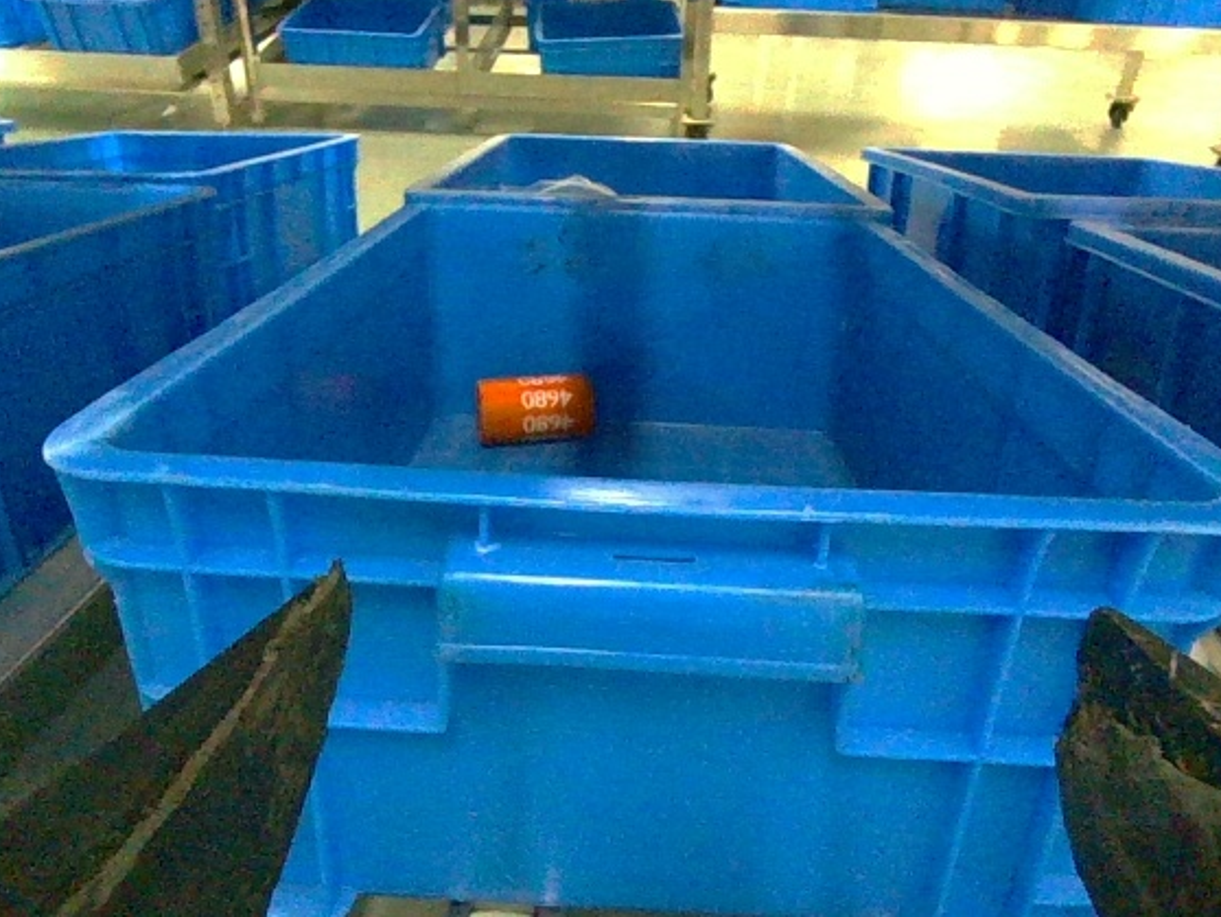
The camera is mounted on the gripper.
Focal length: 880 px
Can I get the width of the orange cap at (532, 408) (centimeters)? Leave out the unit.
4.4

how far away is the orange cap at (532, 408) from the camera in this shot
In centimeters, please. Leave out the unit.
59.7

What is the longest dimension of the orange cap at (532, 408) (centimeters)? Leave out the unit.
8.3

